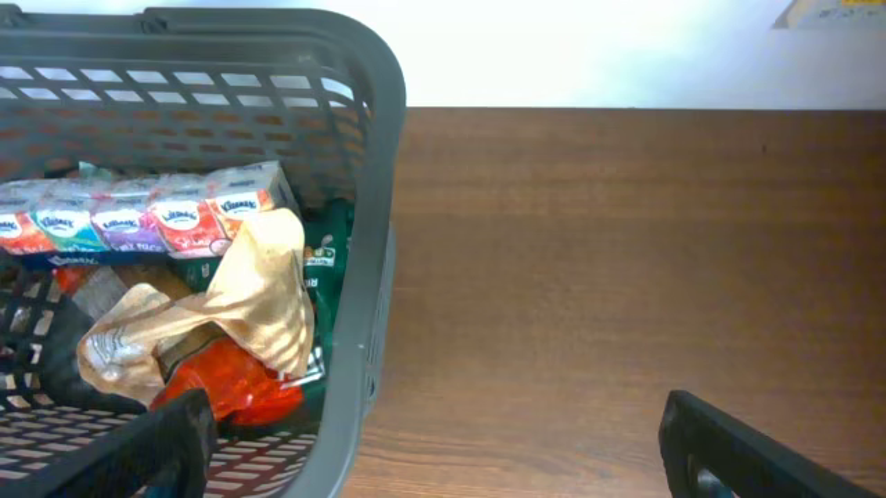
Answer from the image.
end effector approach distance the red pack at [227, 388]: 21.5 centimetres.
the red pack at [227, 388] L-R distance from jaws: Left: 17.6 centimetres.
